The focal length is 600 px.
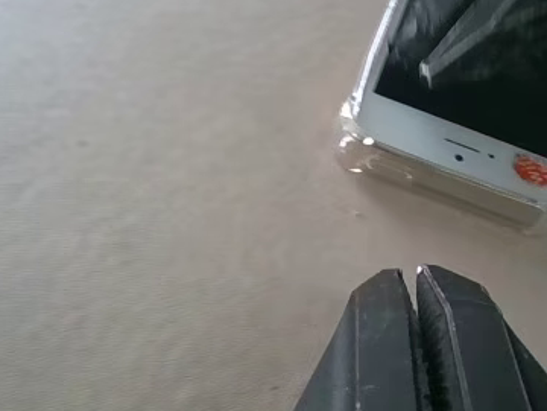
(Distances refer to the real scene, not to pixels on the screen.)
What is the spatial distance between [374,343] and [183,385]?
1.77 inches

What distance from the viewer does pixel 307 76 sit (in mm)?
159

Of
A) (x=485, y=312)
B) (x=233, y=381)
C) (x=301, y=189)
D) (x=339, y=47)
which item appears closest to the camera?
(x=485, y=312)

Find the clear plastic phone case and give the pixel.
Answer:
(353, 149)

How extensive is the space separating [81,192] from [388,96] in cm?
7.3

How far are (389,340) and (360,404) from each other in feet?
0.036

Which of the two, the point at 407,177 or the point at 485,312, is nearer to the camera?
the point at 485,312

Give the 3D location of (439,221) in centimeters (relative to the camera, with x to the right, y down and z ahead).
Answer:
(3.9, 0.4, 13.7)

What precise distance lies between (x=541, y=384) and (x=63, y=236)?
91 mm

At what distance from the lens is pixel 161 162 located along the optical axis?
5.27 inches

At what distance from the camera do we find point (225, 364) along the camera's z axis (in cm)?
10.6

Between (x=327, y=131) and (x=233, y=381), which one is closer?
(x=233, y=381)

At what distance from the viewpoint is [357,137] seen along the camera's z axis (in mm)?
139

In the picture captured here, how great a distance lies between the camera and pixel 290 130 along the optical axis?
0.481ft

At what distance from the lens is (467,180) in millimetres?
135

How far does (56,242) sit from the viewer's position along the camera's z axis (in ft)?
0.387

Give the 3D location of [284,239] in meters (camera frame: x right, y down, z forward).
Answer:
(0.003, 0.007, 0.126)

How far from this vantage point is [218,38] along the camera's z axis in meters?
0.163
